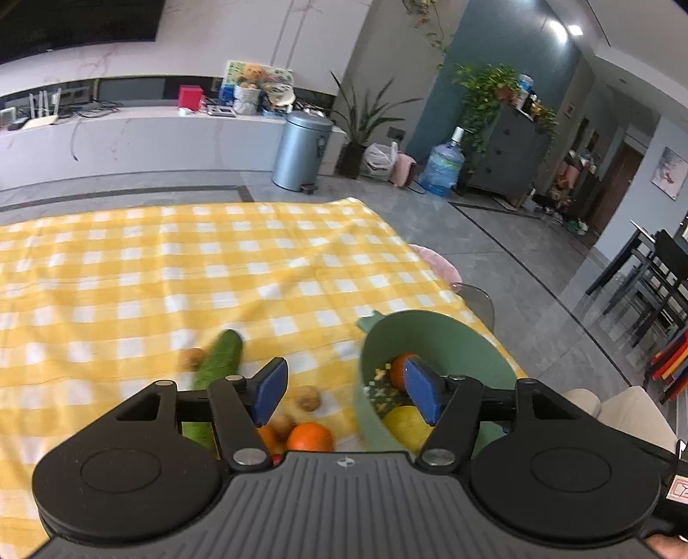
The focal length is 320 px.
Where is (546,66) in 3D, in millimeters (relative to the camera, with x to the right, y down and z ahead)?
(2126, -2333, 2298)

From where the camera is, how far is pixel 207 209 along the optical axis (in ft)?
1.719

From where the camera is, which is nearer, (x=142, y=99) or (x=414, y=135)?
(x=142, y=99)

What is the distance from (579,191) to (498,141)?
8.838 ft

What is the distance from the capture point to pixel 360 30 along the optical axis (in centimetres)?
155.4

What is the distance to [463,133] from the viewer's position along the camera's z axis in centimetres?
221.3

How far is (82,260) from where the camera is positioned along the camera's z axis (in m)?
0.335

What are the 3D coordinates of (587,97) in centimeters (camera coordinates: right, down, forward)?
(334.8, -261.8, 289.7)

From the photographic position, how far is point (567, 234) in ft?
11.646

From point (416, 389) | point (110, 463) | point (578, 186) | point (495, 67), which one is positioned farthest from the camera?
point (578, 186)

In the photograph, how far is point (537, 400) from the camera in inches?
3.16

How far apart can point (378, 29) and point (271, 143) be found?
42.96 inches

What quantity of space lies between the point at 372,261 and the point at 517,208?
3.475 m

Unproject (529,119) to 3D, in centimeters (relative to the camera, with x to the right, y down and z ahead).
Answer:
(175.5, -159.7, 240.1)

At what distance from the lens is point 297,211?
2.016 feet

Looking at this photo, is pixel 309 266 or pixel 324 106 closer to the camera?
pixel 309 266

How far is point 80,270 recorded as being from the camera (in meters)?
0.324

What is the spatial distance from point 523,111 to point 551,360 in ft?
8.335

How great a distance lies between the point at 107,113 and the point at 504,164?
3.176 metres

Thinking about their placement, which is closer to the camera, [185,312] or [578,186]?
[185,312]

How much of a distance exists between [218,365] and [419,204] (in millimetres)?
2071

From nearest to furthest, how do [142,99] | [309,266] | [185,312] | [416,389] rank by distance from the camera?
[416,389] < [185,312] < [309,266] < [142,99]

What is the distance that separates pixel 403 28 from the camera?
1.645 meters
